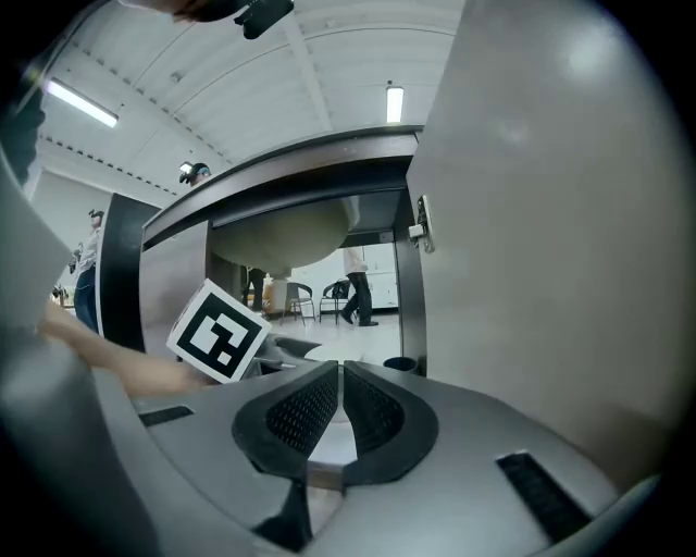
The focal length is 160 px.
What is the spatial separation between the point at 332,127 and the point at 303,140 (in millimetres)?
2692

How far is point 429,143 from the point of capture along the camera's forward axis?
0.12 m

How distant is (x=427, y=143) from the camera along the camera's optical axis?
11.8 cm

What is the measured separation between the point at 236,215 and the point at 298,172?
13.9 centimetres

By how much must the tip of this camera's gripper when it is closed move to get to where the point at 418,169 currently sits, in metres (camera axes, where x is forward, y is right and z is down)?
(0.048, 0.089, -0.176)

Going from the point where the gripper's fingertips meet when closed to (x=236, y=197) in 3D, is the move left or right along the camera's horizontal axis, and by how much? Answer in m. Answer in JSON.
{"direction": "left", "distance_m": 0.178}

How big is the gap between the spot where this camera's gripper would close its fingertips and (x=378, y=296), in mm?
2765

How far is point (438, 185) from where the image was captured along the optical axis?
0.12m

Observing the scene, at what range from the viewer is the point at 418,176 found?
161 millimetres

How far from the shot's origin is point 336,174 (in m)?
0.21

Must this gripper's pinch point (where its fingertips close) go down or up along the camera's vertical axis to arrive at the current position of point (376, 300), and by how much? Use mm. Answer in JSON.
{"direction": "down", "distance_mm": 327}

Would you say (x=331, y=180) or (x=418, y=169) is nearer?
(x=418, y=169)

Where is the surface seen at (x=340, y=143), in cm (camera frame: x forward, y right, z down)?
(20.0, -0.6, -19.9)

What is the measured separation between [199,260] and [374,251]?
3.39 meters

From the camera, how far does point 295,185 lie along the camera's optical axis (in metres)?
0.22

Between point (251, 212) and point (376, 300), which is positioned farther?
point (376, 300)

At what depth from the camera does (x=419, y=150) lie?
0.14m

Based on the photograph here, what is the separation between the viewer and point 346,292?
8.535 ft

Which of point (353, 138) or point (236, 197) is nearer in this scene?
point (353, 138)

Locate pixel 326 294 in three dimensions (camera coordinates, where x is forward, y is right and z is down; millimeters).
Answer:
(2937, -328, 277)

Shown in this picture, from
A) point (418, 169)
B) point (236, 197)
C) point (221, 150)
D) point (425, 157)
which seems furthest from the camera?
point (221, 150)

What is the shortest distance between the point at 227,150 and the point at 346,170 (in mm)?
3330

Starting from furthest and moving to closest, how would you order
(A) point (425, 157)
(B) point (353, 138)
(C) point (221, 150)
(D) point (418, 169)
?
(C) point (221, 150) → (B) point (353, 138) → (D) point (418, 169) → (A) point (425, 157)

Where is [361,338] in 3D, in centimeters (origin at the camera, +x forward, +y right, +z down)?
(164.8, 17.3, 62.5)

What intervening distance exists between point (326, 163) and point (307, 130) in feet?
9.16

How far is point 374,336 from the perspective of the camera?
5.517 ft

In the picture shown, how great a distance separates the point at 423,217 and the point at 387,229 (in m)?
0.46
